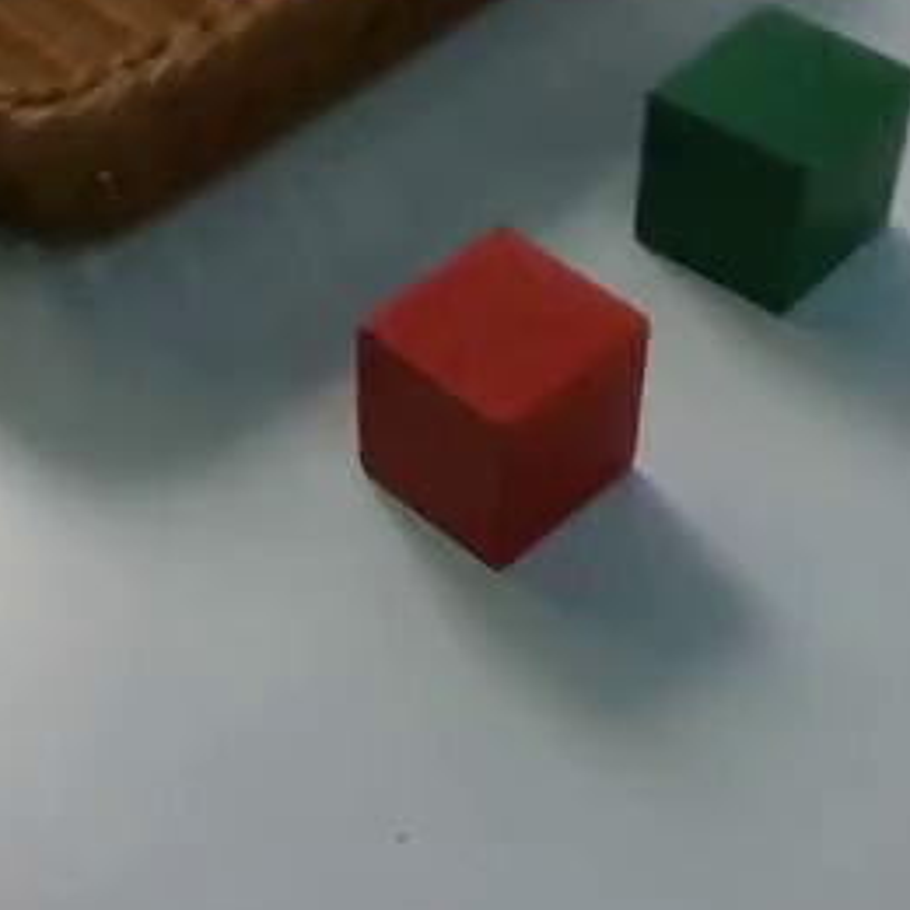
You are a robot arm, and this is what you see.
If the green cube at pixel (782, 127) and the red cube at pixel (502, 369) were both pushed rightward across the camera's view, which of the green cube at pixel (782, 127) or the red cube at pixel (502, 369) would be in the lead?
The green cube
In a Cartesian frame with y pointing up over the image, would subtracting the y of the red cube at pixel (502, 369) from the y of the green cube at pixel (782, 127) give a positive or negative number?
Positive
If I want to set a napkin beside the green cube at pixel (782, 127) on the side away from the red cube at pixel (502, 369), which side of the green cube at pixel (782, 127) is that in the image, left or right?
Right
